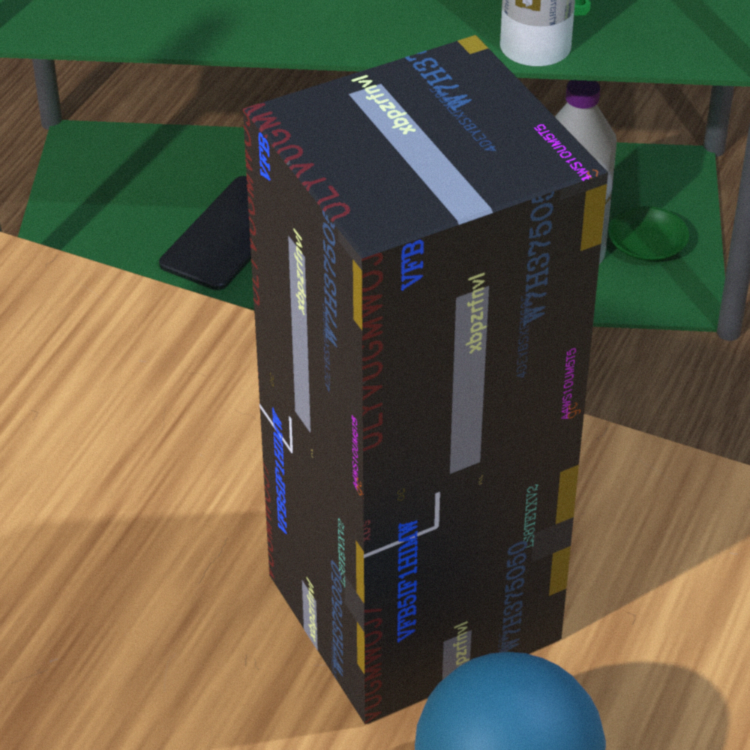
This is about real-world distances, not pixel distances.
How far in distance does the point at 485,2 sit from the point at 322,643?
47.50 inches

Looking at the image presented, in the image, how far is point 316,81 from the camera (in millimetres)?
2192

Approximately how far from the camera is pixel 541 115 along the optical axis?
21.98 inches

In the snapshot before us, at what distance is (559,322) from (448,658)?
0.445ft

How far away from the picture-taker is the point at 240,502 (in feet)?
2.38

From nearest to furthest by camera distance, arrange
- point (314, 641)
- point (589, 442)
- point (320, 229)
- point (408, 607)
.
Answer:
point (320, 229)
point (408, 607)
point (314, 641)
point (589, 442)

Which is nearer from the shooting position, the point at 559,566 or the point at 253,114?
the point at 253,114

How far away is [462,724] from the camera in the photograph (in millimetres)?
594

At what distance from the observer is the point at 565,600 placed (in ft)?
2.27

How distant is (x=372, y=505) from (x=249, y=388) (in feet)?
0.62

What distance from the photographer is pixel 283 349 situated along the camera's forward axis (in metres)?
0.60

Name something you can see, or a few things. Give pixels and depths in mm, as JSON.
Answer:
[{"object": "box", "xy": [421, 362], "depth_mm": 555}]

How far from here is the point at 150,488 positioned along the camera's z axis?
72.9 centimetres

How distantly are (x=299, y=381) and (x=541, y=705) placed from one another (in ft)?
0.38

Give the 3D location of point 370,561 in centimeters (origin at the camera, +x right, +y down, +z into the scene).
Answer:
(-0.1, 5.4, 60.1)

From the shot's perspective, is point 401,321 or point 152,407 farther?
point 152,407

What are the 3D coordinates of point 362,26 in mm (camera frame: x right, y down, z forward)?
(-11, -298, 1773)

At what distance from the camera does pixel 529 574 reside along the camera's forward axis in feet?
2.12
